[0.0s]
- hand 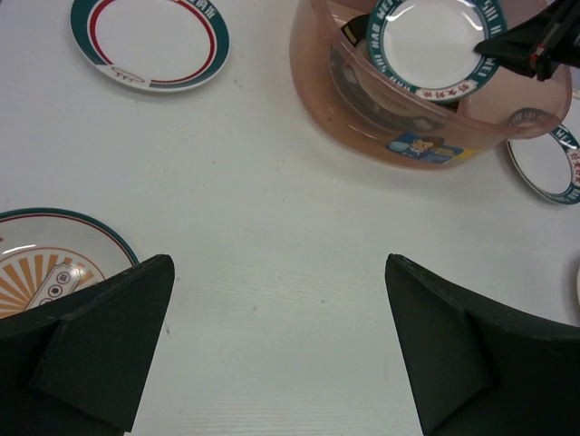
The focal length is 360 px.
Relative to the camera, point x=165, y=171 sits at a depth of 418 mm.
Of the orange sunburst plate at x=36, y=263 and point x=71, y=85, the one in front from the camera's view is the orange sunburst plate at x=36, y=263.
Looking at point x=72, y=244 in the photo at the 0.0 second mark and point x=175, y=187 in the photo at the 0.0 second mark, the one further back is point x=175, y=187 in the photo at the 0.0 second mark.
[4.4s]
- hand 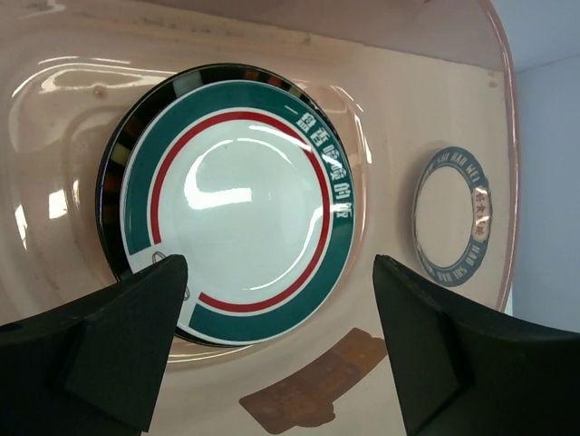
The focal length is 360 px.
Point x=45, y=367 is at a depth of 67 mm.
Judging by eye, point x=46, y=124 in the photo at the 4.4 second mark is 236 mm from the camera.
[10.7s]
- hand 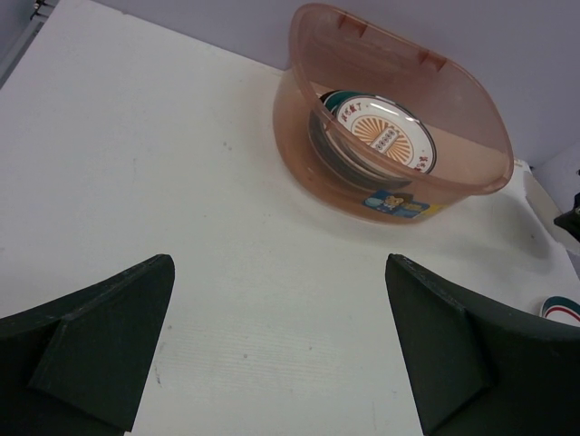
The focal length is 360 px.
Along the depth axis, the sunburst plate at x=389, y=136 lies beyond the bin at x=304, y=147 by 92 mm.
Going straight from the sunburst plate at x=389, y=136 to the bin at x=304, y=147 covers 184 mm.
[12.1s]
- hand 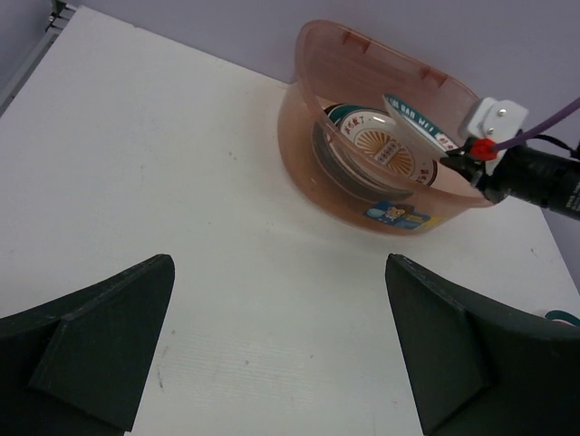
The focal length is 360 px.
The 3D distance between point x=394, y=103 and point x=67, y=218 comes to 453 mm.
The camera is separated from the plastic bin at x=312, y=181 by 567 mm.
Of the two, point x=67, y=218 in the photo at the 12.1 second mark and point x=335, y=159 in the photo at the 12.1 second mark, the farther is point x=335, y=159 in the photo at the 12.1 second mark.
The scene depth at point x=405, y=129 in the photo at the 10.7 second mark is 650 mm.
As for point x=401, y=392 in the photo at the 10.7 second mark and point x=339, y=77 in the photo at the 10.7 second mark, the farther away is point x=339, y=77 in the photo at the 10.7 second mark.
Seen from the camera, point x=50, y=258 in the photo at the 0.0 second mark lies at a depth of 346 mm.
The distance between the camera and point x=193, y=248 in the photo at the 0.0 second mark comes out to 399 mm.
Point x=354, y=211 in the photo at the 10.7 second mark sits 560 mm from the camera.
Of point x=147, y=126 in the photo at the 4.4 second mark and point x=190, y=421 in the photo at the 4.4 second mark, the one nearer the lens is point x=147, y=126 in the photo at the 4.4 second mark.
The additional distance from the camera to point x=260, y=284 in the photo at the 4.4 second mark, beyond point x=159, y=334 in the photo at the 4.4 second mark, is 166 mm.
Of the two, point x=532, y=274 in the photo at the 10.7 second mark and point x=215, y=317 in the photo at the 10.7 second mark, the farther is point x=532, y=274 in the photo at the 10.7 second mark.
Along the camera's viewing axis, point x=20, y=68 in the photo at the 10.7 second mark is 473 mm out.
